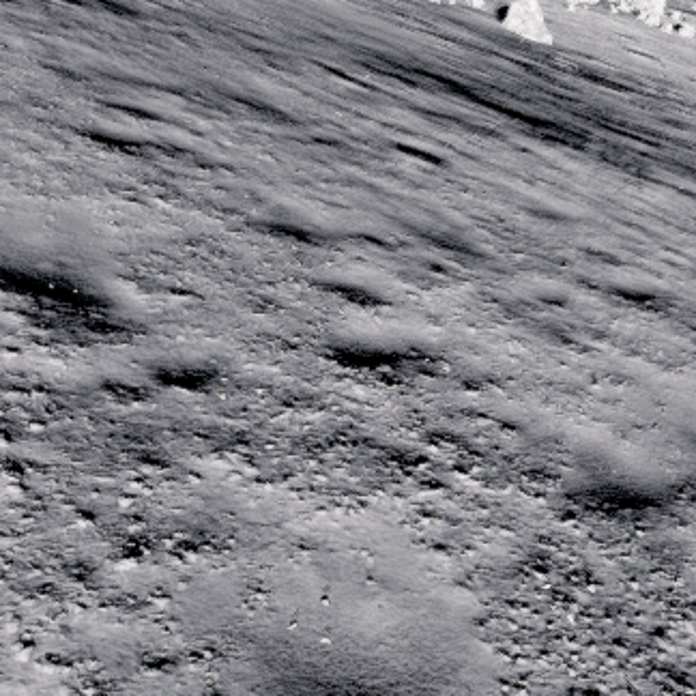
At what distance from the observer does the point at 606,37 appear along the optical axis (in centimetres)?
3043

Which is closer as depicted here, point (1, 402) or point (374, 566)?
point (374, 566)

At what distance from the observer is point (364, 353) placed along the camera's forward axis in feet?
18.0

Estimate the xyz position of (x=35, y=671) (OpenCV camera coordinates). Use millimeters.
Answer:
(-1253, 1330, 2885)

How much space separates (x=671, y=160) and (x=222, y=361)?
13722mm

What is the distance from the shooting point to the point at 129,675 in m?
2.92

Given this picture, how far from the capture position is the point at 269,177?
8.20m

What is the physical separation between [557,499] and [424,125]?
8.70 metres

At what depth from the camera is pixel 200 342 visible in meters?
5.17

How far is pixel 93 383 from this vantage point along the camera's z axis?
4.55 m

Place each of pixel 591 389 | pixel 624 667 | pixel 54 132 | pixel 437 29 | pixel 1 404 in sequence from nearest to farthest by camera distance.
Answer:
pixel 624 667 → pixel 1 404 → pixel 591 389 → pixel 54 132 → pixel 437 29

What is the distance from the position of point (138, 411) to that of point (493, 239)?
517cm

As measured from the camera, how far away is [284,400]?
4.77 metres

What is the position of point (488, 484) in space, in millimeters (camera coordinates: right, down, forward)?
(940, 911, 4413)

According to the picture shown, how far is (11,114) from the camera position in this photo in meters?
7.92

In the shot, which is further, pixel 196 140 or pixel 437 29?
pixel 437 29

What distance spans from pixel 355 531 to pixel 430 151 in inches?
314

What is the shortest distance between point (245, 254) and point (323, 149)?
3513 mm

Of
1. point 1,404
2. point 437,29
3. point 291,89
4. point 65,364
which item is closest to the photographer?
point 1,404

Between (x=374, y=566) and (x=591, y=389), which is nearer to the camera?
(x=374, y=566)

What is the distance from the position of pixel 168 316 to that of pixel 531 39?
922 inches

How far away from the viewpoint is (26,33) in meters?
10.4

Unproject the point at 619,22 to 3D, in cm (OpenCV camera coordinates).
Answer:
(1333, -1552, 3431)
